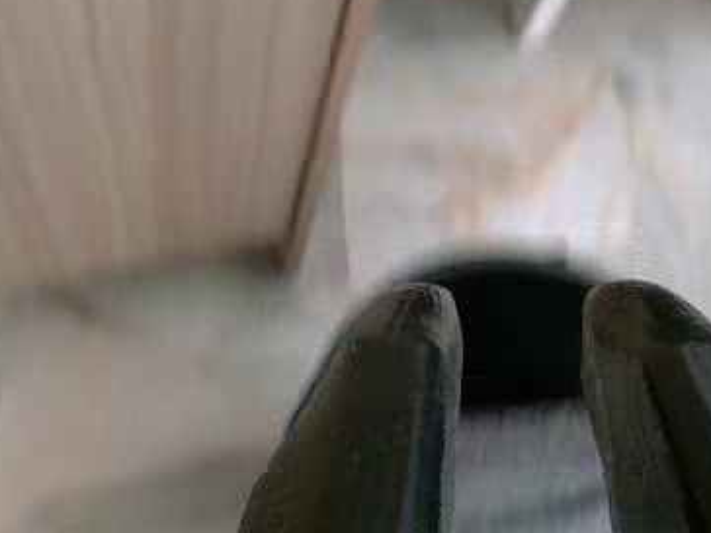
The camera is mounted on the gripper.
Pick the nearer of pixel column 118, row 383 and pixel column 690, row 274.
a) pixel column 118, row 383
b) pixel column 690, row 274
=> a) pixel column 118, row 383
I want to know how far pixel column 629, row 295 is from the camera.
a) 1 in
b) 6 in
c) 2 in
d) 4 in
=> d) 4 in
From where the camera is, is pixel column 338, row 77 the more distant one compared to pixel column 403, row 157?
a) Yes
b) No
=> b) No
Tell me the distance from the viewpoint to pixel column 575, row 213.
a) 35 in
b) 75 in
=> a) 35 in
